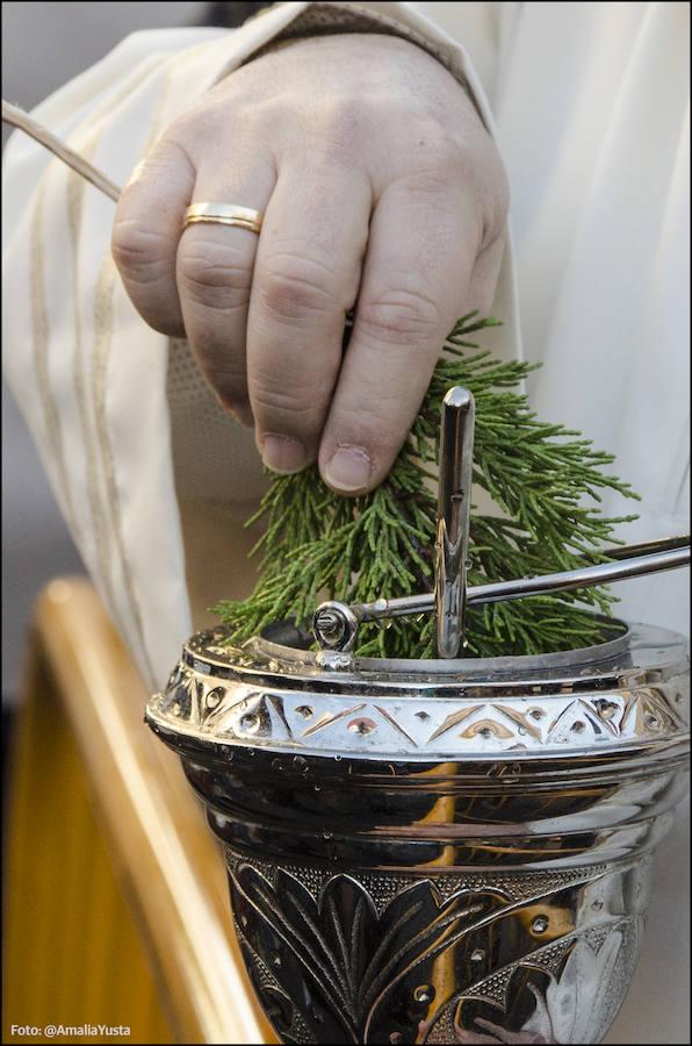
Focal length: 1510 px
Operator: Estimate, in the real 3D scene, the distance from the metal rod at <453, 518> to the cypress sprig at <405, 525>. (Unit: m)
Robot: Somewhere around 0.04 m.
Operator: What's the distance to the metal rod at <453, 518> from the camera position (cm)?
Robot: Maybe 37 cm.
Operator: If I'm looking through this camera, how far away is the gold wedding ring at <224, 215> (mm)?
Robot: Approximately 399 mm.
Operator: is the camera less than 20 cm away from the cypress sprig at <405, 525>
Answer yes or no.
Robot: no
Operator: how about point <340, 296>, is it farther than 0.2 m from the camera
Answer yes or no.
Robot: yes
